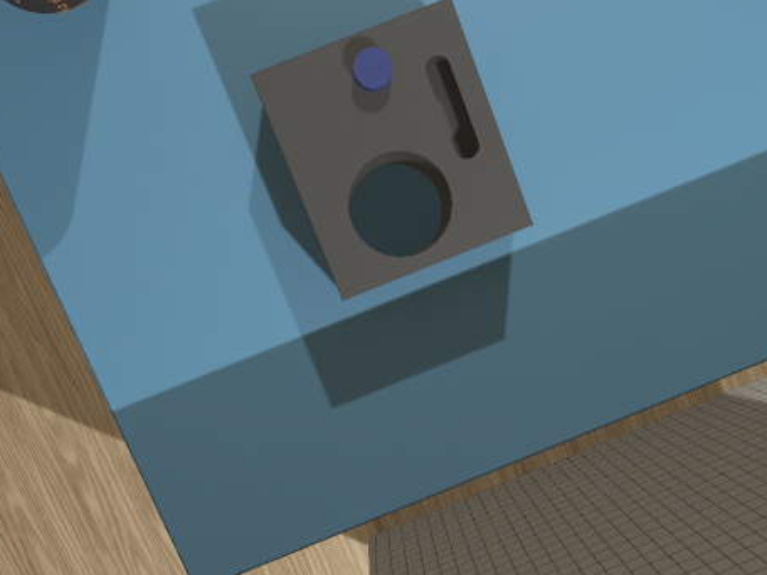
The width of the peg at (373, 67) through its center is 0.02 meters.
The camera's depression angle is 87°.
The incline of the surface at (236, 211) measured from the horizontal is 0°.
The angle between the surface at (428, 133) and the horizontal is 0°.
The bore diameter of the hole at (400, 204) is 0.05 meters.
